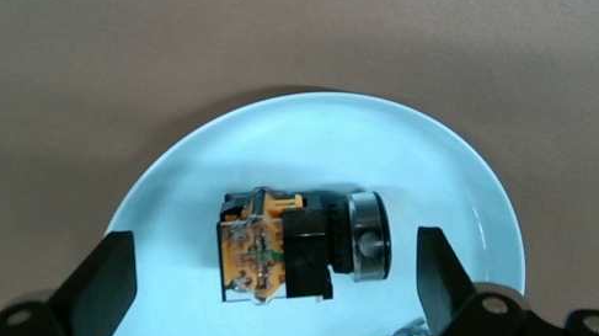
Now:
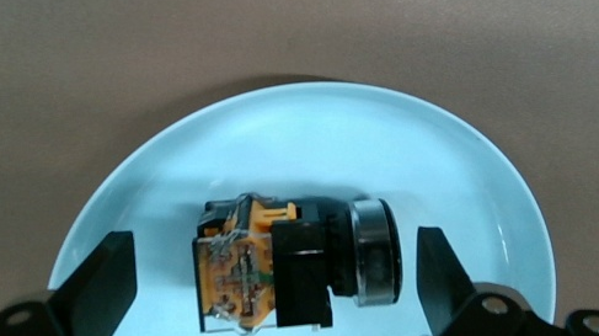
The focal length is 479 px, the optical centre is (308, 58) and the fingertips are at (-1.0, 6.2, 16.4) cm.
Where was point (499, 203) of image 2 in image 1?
[477, 198]
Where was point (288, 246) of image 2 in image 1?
[296, 230]
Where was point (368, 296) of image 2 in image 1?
[362, 272]
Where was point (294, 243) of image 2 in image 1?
[301, 227]
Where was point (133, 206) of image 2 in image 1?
[166, 196]
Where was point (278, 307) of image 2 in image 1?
[287, 280]
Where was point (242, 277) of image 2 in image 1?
[258, 255]
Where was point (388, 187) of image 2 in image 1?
[381, 182]
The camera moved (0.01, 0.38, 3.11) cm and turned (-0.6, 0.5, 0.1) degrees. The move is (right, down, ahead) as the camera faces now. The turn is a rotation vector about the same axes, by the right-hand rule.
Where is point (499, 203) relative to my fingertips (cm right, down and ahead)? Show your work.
Match in image 1: (477, 198)
Lens distortion: small
Corrected for the turn = (477, 198) rotated by (0.6, -0.5, -0.1) degrees = (472, 192)
Parallax in x = 472 − 499 = -27 px
Pixels from centre = 472 − 308 = 164 px
Depth = (focal length × move right − pixels from centre × move ahead) ÷ parallax = (479 × 0.01 − 164 × 3.11) ÷ (-27) = (4.79 − 510.04) ÷ (-27) = -505.25 ÷ (-27) = 18.7 cm
Right of the camera = (x − centre x) × depth ÷ focal length = (499 − 308) × 18.7 ÷ 479 = 7.5 cm
Down from the camera = (y − centre y) × depth ÷ focal length = (203 − 58) × 18.7 ÷ 479 = 5.7 cm
From the fingertips = (right, down, depth) − fingertips = (7.5, 5.7, 18.7) − (-1.0, 6.2, 16.4) = (8.5, -0.5, 2.3) cm
Would closing now pinch that exact spot? no
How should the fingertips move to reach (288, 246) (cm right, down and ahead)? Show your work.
Match in image 1: (296, 230)
Lens distortion: small
Corrected for the turn = (296, 230) rotated by (0.6, -0.5, -0.1) degrees = (292, 224)
Parallax in y = 224 − 246 = -22 px
Pixels from centre = 224 − 58 = 166 px
Depth = (focal length × move down − pixels from centre × move ahead) ÷ parallax = (479 × 0.38 − 166 × 3.11) ÷ (-22) = (182.02 − 516.26) ÷ (-22) = -334.24 ÷ (-22) = 15.2 cm
Right of the camera = (x − centre x) × depth ÷ focal length = (288 − 308) × 15.2 ÷ 479 = -0.6 cm
Down from the camera = (y − centre y) × depth ÷ focal length = (246 − 58) × 15.2 ÷ 479 = 6.0 cm
From the fingertips = (right, down, depth) − fingertips = (-0.6, 6.0, 15.2) − (-1.0, 6.2, 16.4) = (0.4, -0.2, -1.2) cm
Would closing now pinch that exact spot? yes
